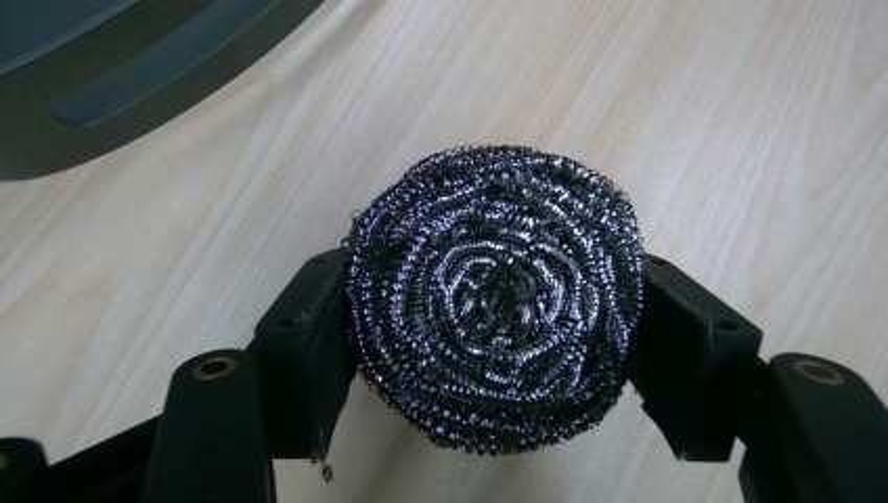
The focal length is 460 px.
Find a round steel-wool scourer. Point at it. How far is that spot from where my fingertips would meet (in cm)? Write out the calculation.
Where the fingertips would meet: pixel (482, 282), depth: about 11.4 cm
Round steel-wool scourer: pixel (495, 288), depth: about 8.0 cm
Ahead = object depth - fingertip depth = 8.0 - 11.4 = -3.4 cm
Right of the fingertips: about -0.1 cm
Down from the fingertips: about -0.1 cm
Straight-line distance = sqrt(ahead^2 + right^2 + down^2) = sqrt((-3.4)^2 + (-0.1)^2 + (-0.1)^2) = 3.4 cm
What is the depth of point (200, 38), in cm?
13.2
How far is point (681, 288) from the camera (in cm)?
8.2
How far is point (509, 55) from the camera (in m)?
0.15
